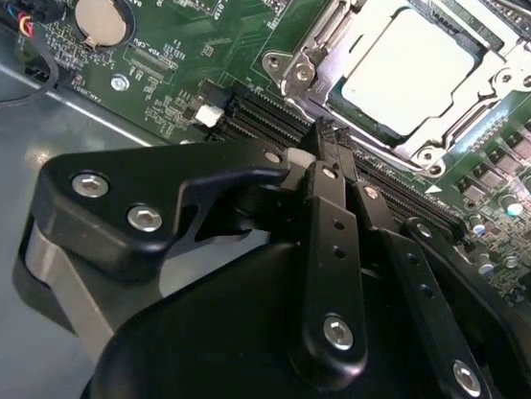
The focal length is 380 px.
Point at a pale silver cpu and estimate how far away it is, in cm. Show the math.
Pixel: (417, 62)
Opposite edges: (375, 119), (443, 32)
Apparent span = √((443 - 375)² + (119 - 32)²) = 110 px
Actual span ≈ 4.3 cm
Distance = focal length · actual span / apparent span = 380 · 4.3 / 110 = 14.9 cm
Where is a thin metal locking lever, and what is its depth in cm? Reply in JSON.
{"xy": [503, 1], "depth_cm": 14.2}
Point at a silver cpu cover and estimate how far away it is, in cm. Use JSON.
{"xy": [509, 62], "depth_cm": 15.4}
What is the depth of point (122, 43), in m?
0.157
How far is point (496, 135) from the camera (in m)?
0.175
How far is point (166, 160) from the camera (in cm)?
8.8
